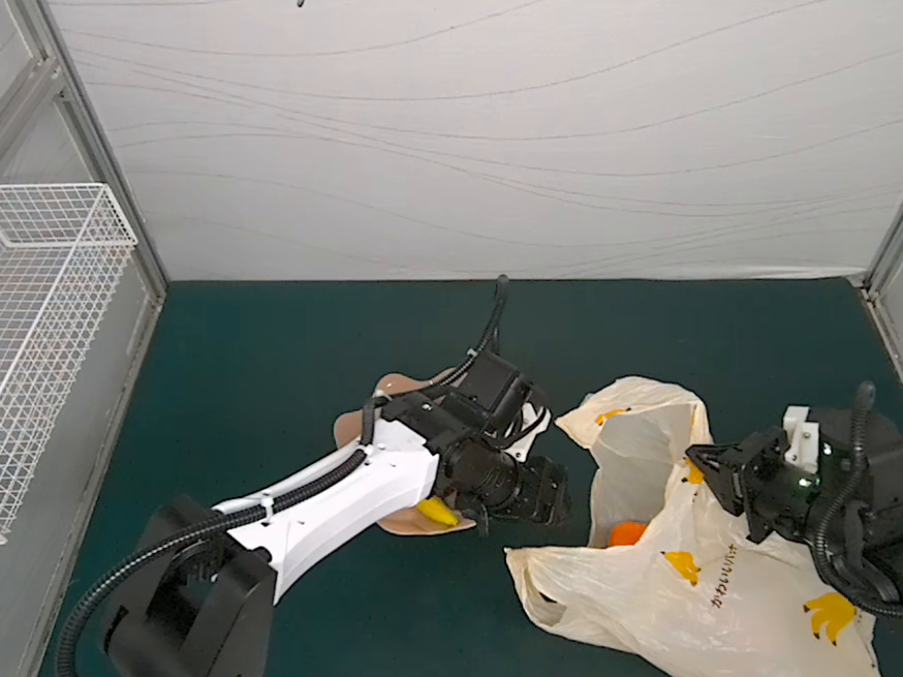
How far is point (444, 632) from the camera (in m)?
0.89
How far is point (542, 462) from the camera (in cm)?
77.1
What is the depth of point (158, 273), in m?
1.23
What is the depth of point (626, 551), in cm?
72.2
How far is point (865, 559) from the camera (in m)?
0.59
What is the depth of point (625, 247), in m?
1.21
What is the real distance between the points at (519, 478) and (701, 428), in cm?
20.0
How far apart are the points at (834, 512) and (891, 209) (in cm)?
76.2
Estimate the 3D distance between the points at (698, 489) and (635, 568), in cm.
10.4
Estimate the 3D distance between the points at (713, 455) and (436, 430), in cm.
31.0
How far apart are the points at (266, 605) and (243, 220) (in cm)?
84.7
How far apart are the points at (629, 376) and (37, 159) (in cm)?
78.5
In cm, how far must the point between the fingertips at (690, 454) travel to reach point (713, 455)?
2.8
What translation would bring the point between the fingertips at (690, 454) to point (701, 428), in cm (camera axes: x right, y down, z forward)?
1.2, -2.7, 0.3
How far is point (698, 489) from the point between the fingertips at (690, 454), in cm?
4.9
